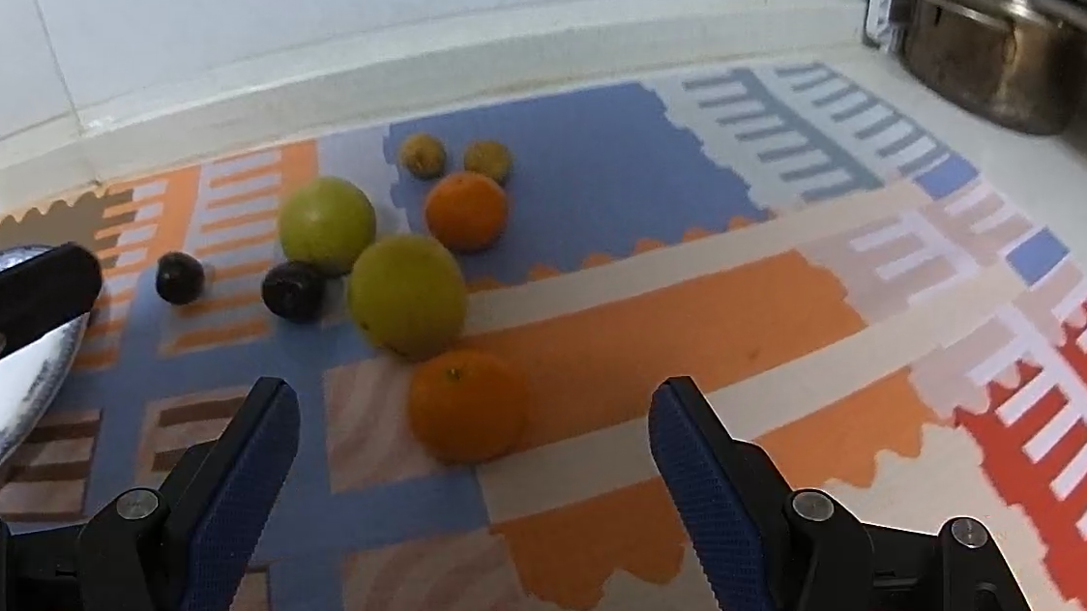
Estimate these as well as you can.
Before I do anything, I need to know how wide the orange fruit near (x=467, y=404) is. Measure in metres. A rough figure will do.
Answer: approx. 0.04 m
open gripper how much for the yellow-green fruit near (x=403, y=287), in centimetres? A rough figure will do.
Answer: approx. 5 cm
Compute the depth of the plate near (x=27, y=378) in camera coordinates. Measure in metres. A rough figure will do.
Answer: approx. 0.23 m
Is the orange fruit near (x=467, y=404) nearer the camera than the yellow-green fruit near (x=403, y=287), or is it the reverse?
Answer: the orange fruit
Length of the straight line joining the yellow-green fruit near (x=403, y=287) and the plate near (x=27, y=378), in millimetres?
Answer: approx. 208 mm
